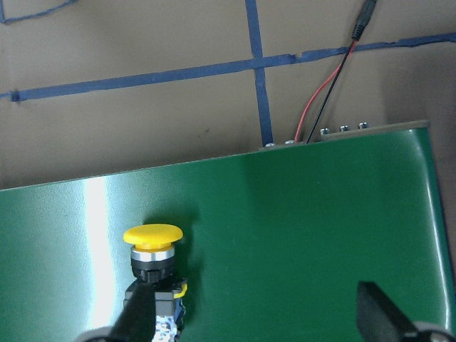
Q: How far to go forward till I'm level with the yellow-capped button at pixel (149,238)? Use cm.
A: The approach depth from the fingertips to the yellow-capped button at pixel (149,238) is about 7.1 cm.
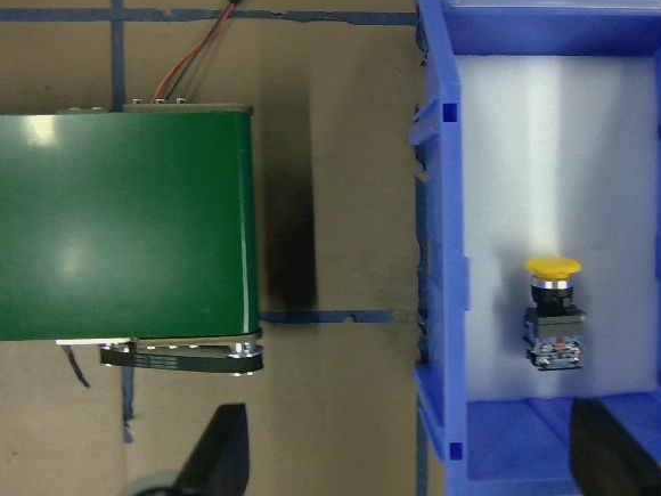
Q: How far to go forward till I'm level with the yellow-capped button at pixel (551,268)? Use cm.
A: The approach depth from the fingertips to the yellow-capped button at pixel (551,268) is about 21.2 cm.
